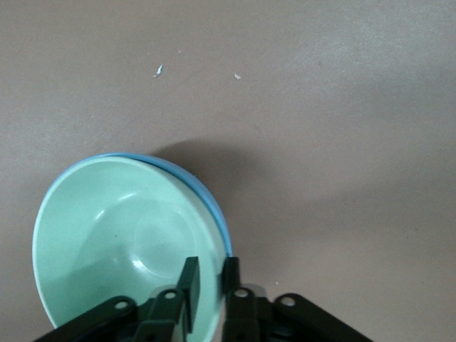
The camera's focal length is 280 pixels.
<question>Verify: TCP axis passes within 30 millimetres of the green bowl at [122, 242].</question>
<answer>no</answer>
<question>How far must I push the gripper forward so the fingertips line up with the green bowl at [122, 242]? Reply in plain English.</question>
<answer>Roughly 46 millimetres.</answer>
